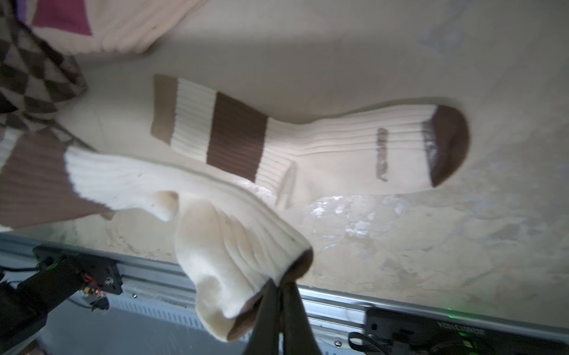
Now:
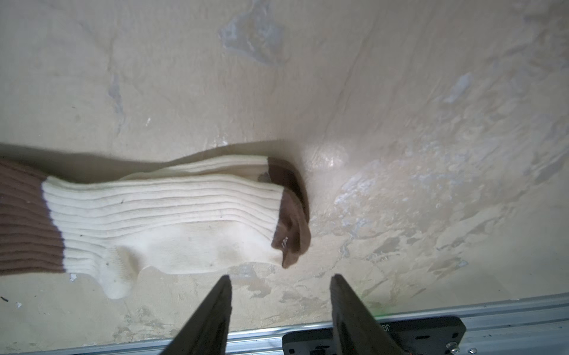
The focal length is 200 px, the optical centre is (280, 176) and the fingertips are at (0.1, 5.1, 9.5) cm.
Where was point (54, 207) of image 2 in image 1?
[267, 134]
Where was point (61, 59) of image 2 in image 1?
[308, 46]
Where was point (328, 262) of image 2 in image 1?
[439, 237]
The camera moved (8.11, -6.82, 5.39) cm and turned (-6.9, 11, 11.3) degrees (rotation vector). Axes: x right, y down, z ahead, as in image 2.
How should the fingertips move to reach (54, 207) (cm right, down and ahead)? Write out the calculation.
Match in image 1: (267, 134)
Lens distortion: small
With the camera's turn undone = (267, 134) rotated by (6.9, -11, -11.3) degrees = (215, 114)
Disparity in x = 215 - 54 = 161 px
Pixels from centre = 215 - 280 = -65 px
Depth = (focal length · move right - pixels from centre · move ahead) / disparity = (200 · 8.11 - (-65) · 5.39) / 161 = (1622 - (-350.35)) / 161 = 1972.35 / 161 = 12.3 cm
Right of the camera = (x - centre x) · depth / focal length = (54 - 280) · 12.3 / 200 = -13.9 cm
Down from the camera = (y - centre y) · depth / focal length = (207 - 176) · 12.3 / 200 = 1.9 cm
From the fingertips = (right, down, depth) - fingertips = (-13.9, 1.9, 12.3) - (0.1, 5.1, 9.5) = (-14.0, -3.2, 2.8) cm
Between the fingers? no
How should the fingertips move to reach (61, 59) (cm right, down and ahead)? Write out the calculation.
Match in image 1: (308, 46)
Lens distortion: small
With the camera's turn undone = (308, 46) rotated by (6.9, -11, -11.3) degrees = (239, 9)
Disparity in x = 239 - 61 = 178 px
Pixels from centre = 239 - 280 = -41 px
Depth = (focal length · move right - pixels from centre · move ahead) / disparity = (200 · 8.11 - (-41) · 5.39) / 178 = (1622 - (-220.99)) / 178 = 1842.99 / 178 = 10.4 cm
Right of the camera ≈ -11.5 cm
Down from the camera ≈ -5.7 cm
From the fingertips = (right, down, depth) - fingertips = (-11.5, -5.7, 10.4) - (0.1, 5.1, 9.5) = (-11.6, -10.8, 0.9) cm
Between the fingers? no
